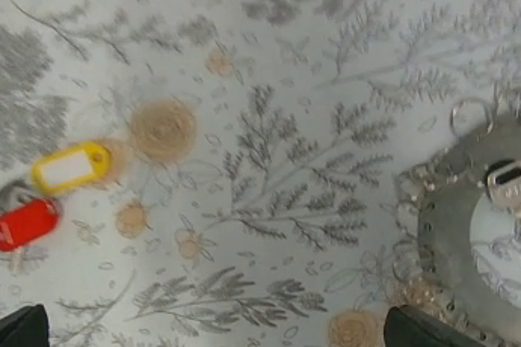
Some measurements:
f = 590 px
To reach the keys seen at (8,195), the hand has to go left.
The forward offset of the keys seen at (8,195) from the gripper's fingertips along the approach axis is 17 centimetres.
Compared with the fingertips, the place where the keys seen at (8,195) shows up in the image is higher.
